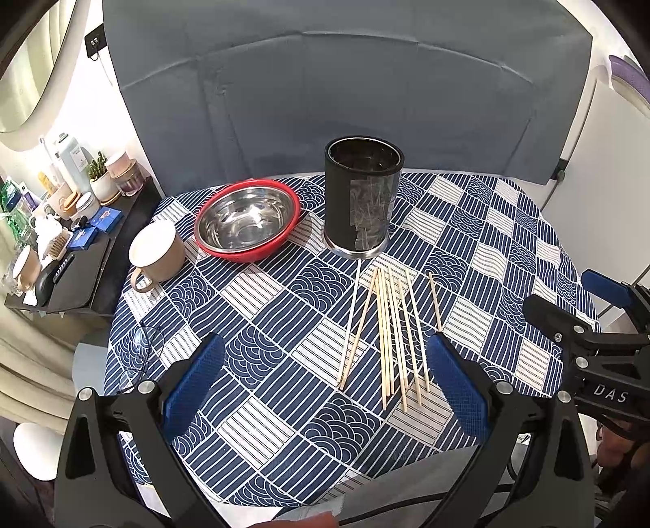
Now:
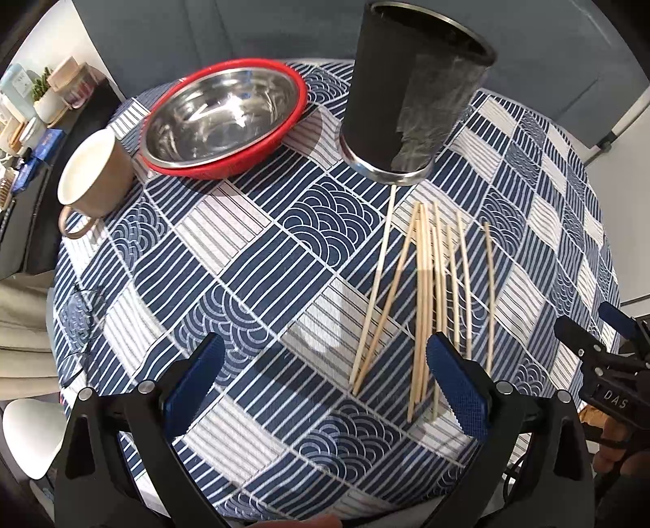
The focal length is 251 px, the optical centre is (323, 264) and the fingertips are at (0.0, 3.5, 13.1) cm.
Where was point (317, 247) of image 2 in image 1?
[312, 301]
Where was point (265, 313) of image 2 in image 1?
[281, 340]
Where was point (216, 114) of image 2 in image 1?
[243, 219]
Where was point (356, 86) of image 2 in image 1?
[327, 199]
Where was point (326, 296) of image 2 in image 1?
[319, 329]
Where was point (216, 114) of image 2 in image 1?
[243, 218]
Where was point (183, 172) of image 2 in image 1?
[224, 255]
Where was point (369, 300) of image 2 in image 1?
[346, 330]
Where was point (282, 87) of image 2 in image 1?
[284, 201]
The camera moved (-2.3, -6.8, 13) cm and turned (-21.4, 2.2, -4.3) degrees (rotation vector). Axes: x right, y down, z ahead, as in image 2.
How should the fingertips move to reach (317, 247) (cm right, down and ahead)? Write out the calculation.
Same point in image 1: (312, 301)
Lens distortion: small
Without the rotation = (312, 301) rotated by (21.4, -2.2, 4.3) degrees = (303, 205)
Parallax in y = 205 - 247 = -42 px
Pixels from centre = 205 - 264 = -59 px
Depth = (focal length × move down - pixels from centre × move ahead) / parallax = (251 × (-6.8) - (-59) × 13) / (-42) = (-1706.8 - (-767)) / (-42) = -939.8 / (-42) = 22.4 cm
Right of the camera = (x - centre x) × depth / focal length = (317 - 323) × 22.4 / 251 = -0.5 cm
Down from the camera = (y - centre y) × depth / focal length = (247 - 264) × 22.4 / 251 = -1.5 cm
From the fingertips = (right, down, depth) - fingertips = (-0.5, -1.5, 22.4) - (0.0, 3.5, 13.1) = (-0.5, -5.0, 9.3) cm
Is that point where the fingertips would close? no
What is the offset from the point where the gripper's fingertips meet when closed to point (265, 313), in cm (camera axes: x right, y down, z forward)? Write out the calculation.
Same point in image 1: (281, 340)
Lens distortion: small
Without the rotation = (281, 340) rotated by (21.4, -2.2, 4.3) degrees = (271, 241)
Parallax in y = 241 - 313 = -72 px
Pixels from centre = 241 - 264 = -23 px
Depth = (focal length × move down - pixels from centre × move ahead) / parallax = (251 × (-6.8) - (-23) × 13) / (-72) = (-1706.8 - (-299)) / (-72) = -1407.8 / (-72) = 19.6 cm
Right of the camera ≈ -4.7 cm
Down from the camera ≈ 3.9 cm
From the fingertips = (right, down, depth) - fingertips = (-4.7, 3.9, 19.6) - (0.0, 3.5, 13.1) = (-4.7, 0.4, 6.5) cm
Is that point where the fingertips would close? no
